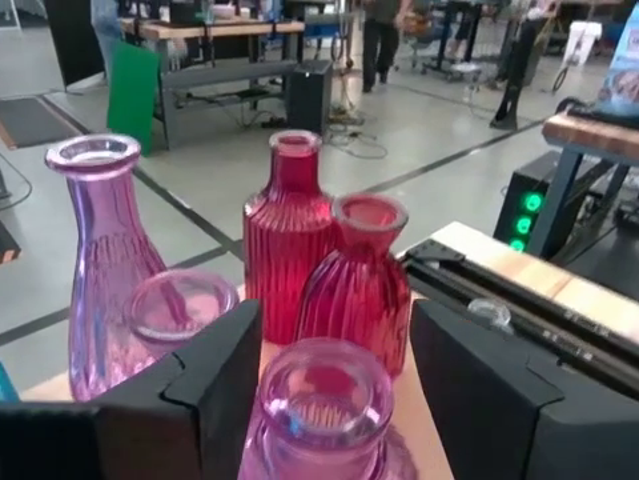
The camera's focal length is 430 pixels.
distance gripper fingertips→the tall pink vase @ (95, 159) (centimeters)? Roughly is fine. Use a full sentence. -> The distance separating the tall pink vase @ (95, 159) from the fingertips is 11 centimeters.
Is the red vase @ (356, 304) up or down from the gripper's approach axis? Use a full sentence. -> For pointing at the red vase @ (356, 304), the required vertical shift in the end effector's frame is down.
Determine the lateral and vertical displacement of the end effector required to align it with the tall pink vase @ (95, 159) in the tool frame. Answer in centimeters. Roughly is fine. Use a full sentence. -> Aligning the claw with the tall pink vase @ (95, 159) in the gripper's frame takes 9 centimeters left and 3 centimeters up.
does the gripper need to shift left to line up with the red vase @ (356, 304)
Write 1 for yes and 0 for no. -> 0
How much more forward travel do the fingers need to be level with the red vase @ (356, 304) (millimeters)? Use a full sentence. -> Measured along the approach axis, the fingertips are short of the red vase @ (356, 304) by 96 millimeters.
